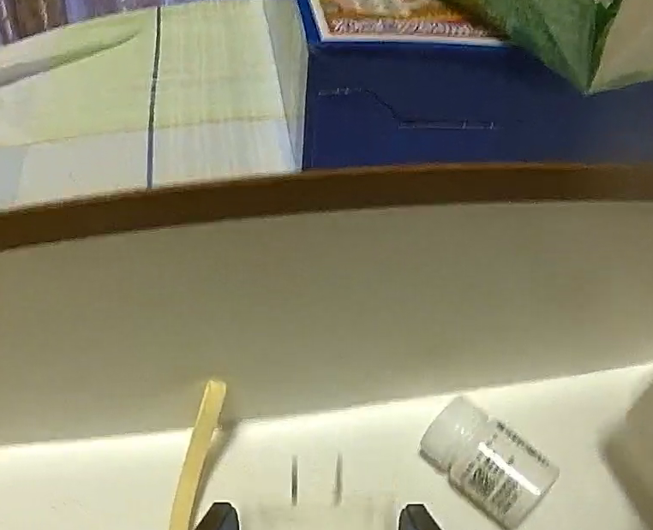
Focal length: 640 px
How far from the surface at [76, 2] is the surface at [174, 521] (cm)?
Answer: Somewhere around 114.4 cm.
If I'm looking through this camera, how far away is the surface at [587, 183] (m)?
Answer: The camera is 0.165 m from the surface at [587, 183].
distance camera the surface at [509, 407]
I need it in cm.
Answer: The surface at [509, 407] sits about 23.5 cm away.
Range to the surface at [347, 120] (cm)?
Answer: 27.4 cm from the camera.
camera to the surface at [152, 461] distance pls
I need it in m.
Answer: I'd say 0.210 m.
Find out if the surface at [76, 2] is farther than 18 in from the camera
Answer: Yep.
